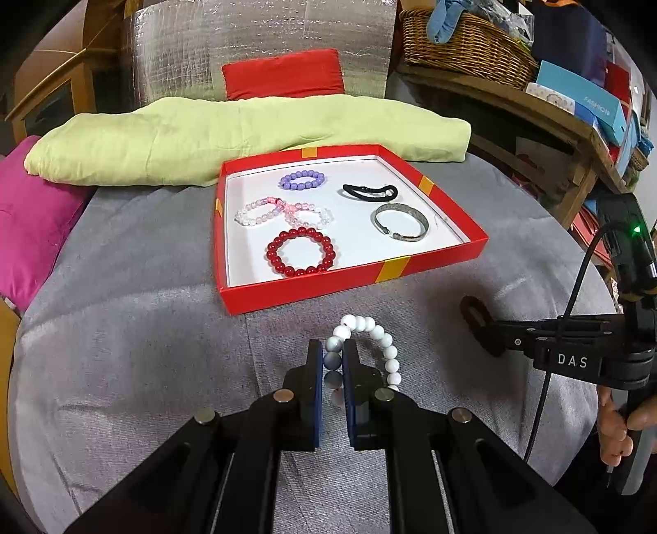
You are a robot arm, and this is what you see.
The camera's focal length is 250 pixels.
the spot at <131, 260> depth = 222 millimeters.
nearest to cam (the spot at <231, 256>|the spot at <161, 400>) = The spot at <161, 400>.
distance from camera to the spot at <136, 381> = 139 millimeters.
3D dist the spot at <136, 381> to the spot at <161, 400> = 30 millimeters.
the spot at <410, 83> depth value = 797 millimeters.
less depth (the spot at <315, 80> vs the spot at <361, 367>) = The spot at <361, 367>.
